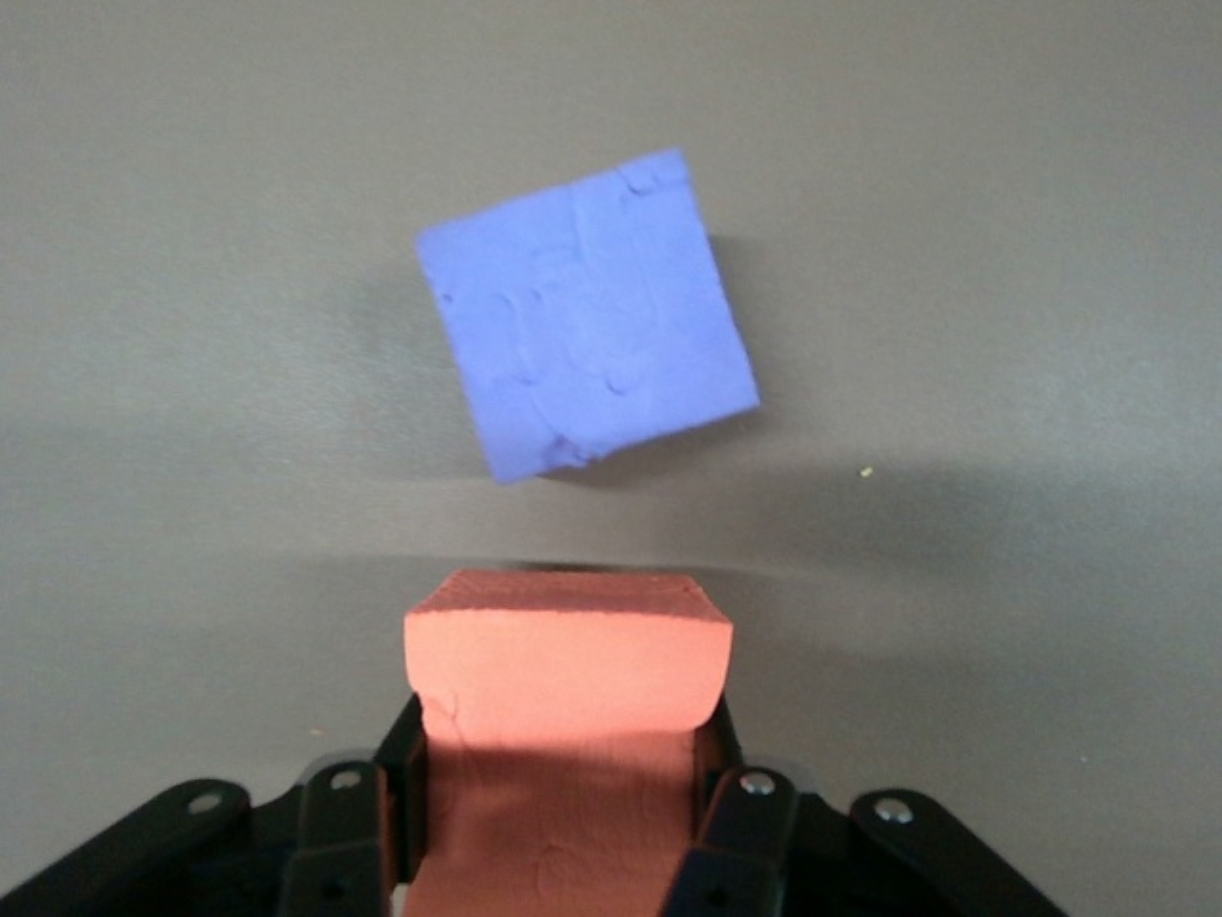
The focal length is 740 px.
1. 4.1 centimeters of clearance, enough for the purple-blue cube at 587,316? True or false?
false
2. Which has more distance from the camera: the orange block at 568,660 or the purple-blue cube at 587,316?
The purple-blue cube is the more distant one.
